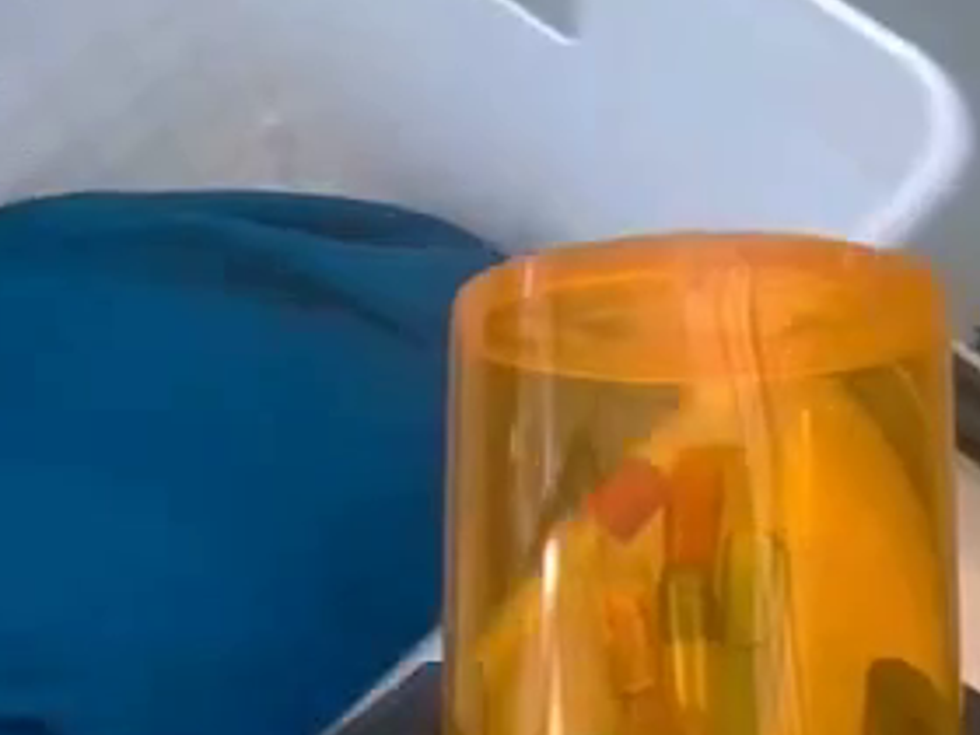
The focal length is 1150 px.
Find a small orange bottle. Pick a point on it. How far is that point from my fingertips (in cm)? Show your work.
Where the fingertips would meet: at (648, 731), depth ~ 10.9 cm
Small orange bottle: at (701, 677), depth ~ 7.9 cm
Ahead = object depth - fingertip depth = 7.9 - 10.9 = -3.0 cm
Right of the fingertips ~ 0.1 cm
Down from the fingertips ~ -0.9 cm
Distance = sqrt(ahead**2 + right**2 + down**2) = sqrt((-3.0)**2 + 0.1**2 + (-0.9)**2) = 3.1 cm
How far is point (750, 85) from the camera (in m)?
0.241
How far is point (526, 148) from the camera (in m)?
0.330
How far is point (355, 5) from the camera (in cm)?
34.8
